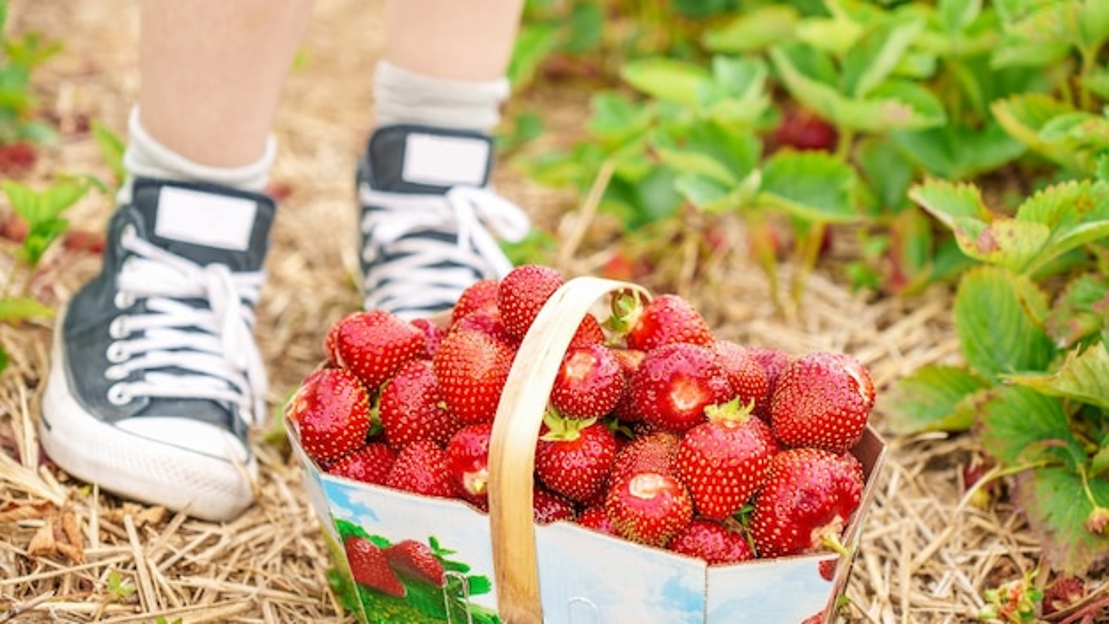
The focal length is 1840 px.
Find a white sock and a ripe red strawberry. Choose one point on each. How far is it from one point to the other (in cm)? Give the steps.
White sock: pixel (183, 167), depth ~ 81.8 cm
Ripe red strawberry: pixel (805, 502), depth ~ 66.3 cm
Difference in the image plane ~ 28.7 cm
Depth difference = 81.8 - 66.3 = 15.5 cm
Distance = sqrt(difference in the image plane**2 + depth difference**2) = sqrt(28.7**2 + 15.5**2) = 32.6 cm
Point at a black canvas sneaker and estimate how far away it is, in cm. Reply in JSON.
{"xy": [167, 353], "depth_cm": 82.8}
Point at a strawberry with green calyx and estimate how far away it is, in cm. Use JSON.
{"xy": [725, 460], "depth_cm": 66.4}
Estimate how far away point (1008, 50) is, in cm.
93.1
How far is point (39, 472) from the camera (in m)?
0.817
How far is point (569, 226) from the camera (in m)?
1.093
